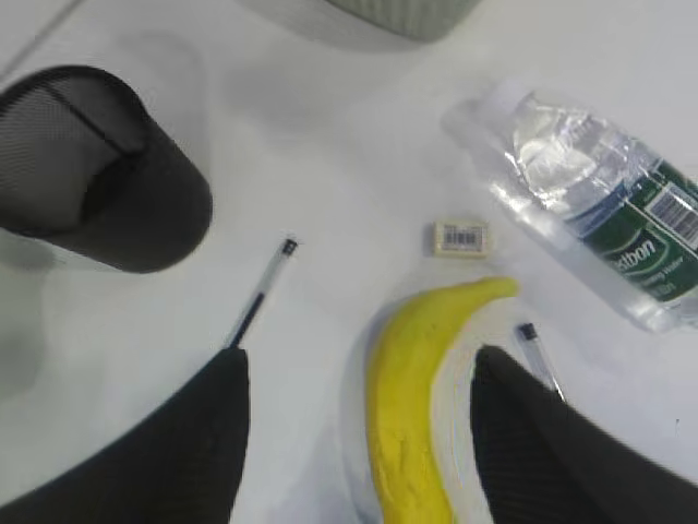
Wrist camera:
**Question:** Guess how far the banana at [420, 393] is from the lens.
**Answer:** 276 millimetres, roughly.

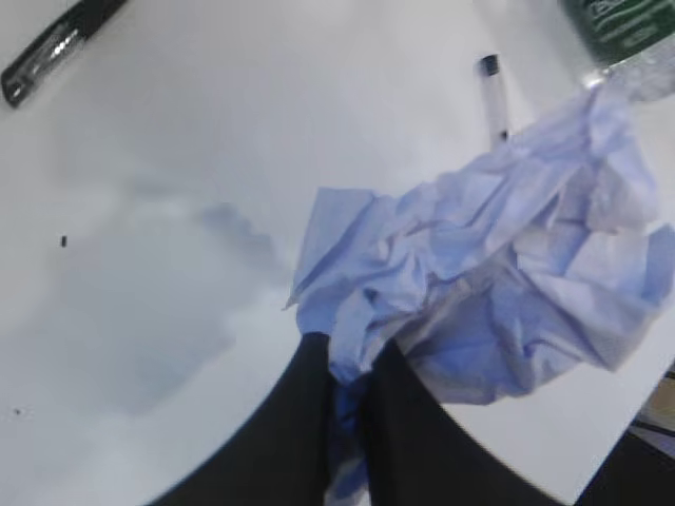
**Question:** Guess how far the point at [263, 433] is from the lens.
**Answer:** 78 millimetres, roughly.

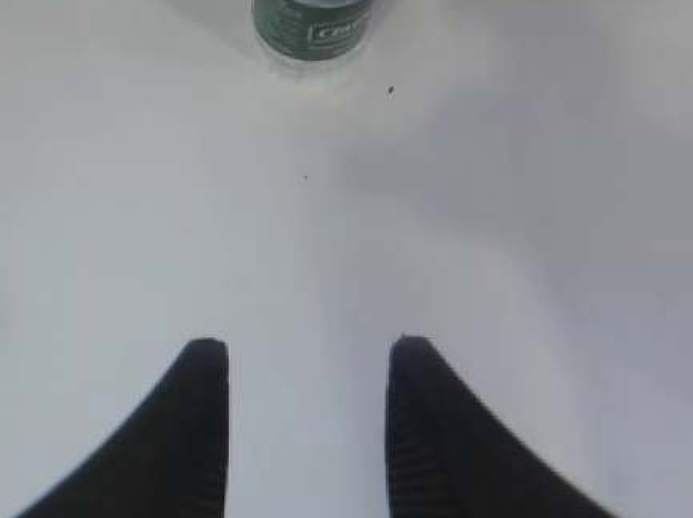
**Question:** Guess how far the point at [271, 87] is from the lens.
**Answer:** 403 millimetres, roughly.

